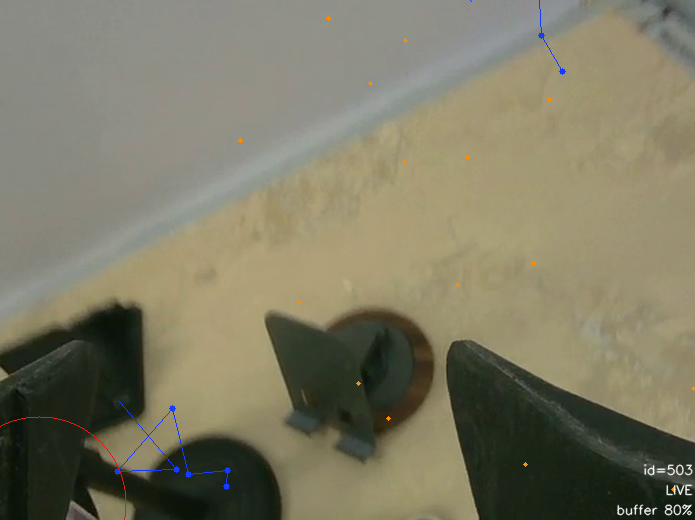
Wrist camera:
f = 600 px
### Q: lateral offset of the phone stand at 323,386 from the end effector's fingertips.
3.0cm right

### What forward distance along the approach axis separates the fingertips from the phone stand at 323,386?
10.5cm

